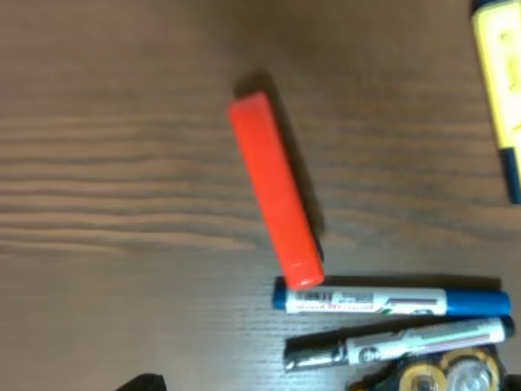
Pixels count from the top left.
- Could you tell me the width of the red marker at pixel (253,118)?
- 2.1 centimetres
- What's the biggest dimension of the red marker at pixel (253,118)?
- 10.3 centimetres
